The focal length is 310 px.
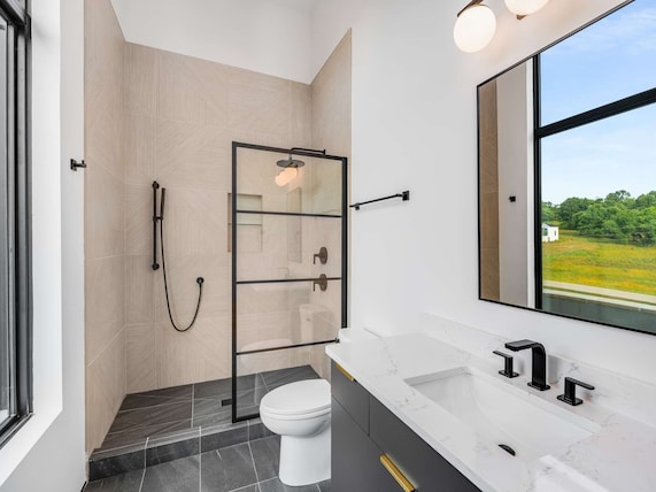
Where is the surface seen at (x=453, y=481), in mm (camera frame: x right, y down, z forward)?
(270, 504, 661)

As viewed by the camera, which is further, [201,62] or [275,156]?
[201,62]

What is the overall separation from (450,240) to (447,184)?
251 mm

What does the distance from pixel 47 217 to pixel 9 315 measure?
420 millimetres

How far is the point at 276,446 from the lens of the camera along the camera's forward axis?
204 cm

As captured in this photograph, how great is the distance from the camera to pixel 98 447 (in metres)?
1.87

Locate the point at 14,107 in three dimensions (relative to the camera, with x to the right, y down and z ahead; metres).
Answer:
(-1.27, -0.56, 1.34)

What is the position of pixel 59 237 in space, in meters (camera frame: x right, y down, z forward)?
(-1.17, -0.04, 1.44)

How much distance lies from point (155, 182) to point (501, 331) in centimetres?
263

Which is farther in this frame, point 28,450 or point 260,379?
point 260,379

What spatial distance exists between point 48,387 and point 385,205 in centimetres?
183

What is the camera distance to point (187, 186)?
270 centimetres

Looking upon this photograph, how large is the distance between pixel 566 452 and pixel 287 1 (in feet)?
11.8

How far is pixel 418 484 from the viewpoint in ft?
2.52

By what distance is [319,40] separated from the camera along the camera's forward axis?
286cm

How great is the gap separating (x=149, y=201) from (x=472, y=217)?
7.99ft

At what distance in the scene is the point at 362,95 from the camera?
2120mm

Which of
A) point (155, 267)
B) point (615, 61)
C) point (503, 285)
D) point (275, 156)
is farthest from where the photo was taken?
point (155, 267)

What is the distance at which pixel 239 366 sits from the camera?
2.19 meters

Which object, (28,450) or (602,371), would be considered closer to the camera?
(602,371)

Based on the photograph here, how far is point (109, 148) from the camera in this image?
215 centimetres

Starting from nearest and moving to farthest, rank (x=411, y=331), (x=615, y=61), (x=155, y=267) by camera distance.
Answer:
(x=615, y=61) → (x=411, y=331) → (x=155, y=267)

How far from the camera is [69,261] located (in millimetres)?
1520
